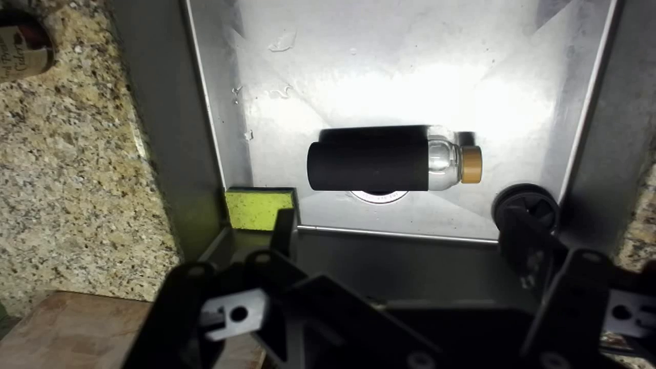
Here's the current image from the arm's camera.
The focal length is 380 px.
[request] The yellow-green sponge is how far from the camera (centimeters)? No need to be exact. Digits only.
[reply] 66
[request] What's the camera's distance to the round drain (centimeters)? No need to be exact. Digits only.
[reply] 61
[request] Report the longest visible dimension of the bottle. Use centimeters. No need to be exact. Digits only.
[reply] 23
